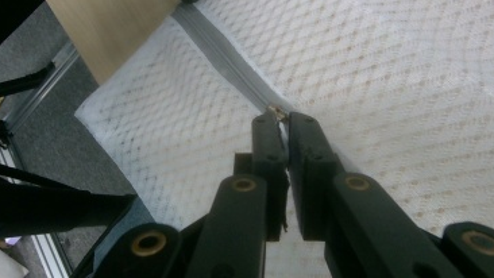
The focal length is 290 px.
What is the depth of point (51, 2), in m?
0.229
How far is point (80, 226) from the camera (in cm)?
36.0
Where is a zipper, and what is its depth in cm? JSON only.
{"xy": [217, 49], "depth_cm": 17.0}
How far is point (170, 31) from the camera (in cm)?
18.0
